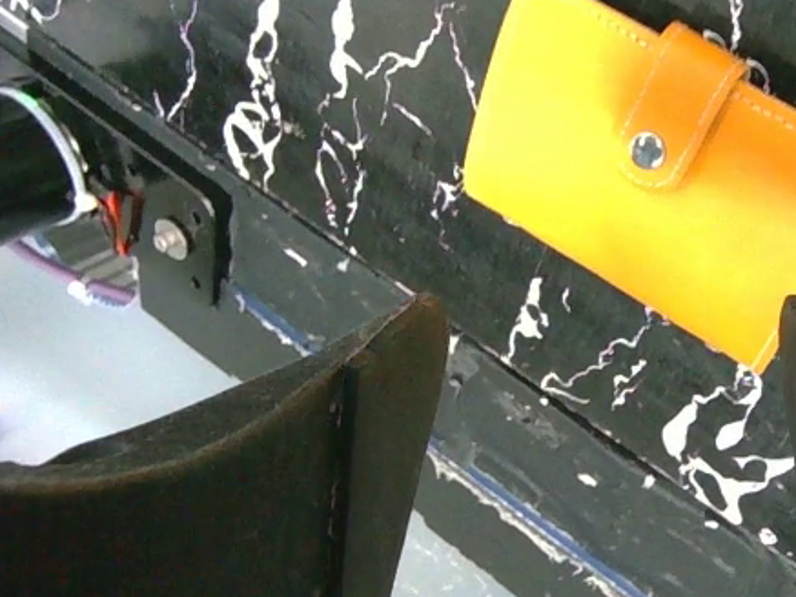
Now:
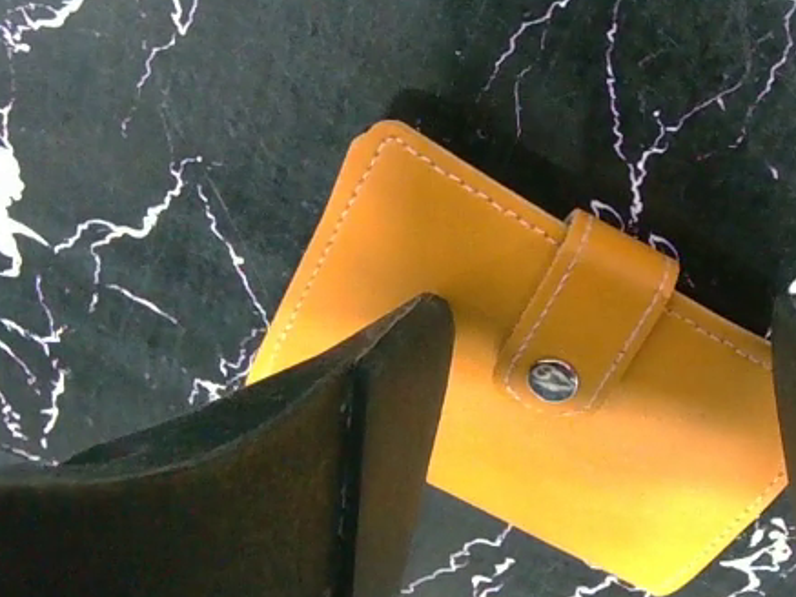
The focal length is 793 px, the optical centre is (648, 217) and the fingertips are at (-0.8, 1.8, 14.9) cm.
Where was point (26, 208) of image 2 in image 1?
[353, 45]
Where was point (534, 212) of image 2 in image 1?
[637, 27]
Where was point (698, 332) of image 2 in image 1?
[764, 114]
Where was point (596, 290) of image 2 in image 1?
[677, 80]
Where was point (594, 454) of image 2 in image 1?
[688, 219]
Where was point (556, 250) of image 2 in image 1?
[650, 54]
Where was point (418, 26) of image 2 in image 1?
out of view
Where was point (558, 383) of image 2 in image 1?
[651, 153]
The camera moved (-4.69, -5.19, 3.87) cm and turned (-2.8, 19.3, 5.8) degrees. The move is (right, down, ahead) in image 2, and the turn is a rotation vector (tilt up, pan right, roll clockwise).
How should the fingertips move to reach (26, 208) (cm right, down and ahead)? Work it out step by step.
In image 1: (353, 45)
Lens distortion: small
Corrected for the turn = (353, 45) rotated by (2.8, -19.3, -5.8) degrees = (-41, 14)
Parallax in y = 14 - 208 = -194 px
Pixels from centre = 14 - 217 = -203 px
Depth = (focal length × move down - pixels from centre × move ahead) / parallax = (793 × (-5.19) - (-203) × 3.87) / (-194) = (-4115.67 - (-785.61)) / (-194) = -3330.06 / (-194) = 17.2 cm
Right of the camera ≈ -13.7 cm
Down from the camera ≈ -0.2 cm
Offset = (right, down, depth) - fingertips = (-13.7, -0.2, 17.2) - (-0.8, 1.8, 14.9) = (-12.9, -2.0, 2.3) cm
Is that point where the fingertips would close? no
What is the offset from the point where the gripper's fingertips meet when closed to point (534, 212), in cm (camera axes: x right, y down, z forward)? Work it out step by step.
In image 1: (637, 27)
Lens distortion: small
Corrected for the turn = (637, 27) rotated by (2.8, -19.3, -5.8) degrees = (332, -13)
Parallax in y = -13 - 212 = -225 px
Pixels from centre = -13 - 217 = -230 px
Depth = (focal length × move down - pixels from centre × move ahead) / parallax = (793 × (-5.19) - (-230) × 3.87) / (-225) = (-4115.67 - (-890.1)) / (-225) = -3225.57 / (-225) = 14.3 cm
Right of the camera = (x - centre x) × depth / focal length = (534 - 648) × 14.3 / 793 = -2.1 cm
Down from the camera = (y - centre y) × depth / focal length = (212 - 217) × 14.3 / 793 = -0.1 cm
Offset = (right, down, depth) - fingertips = (-2.1, -0.1, 14.3) - (-0.8, 1.8, 14.9) = (-1.3, -1.9, -0.6) cm
Is that point where the fingertips would close? maybe
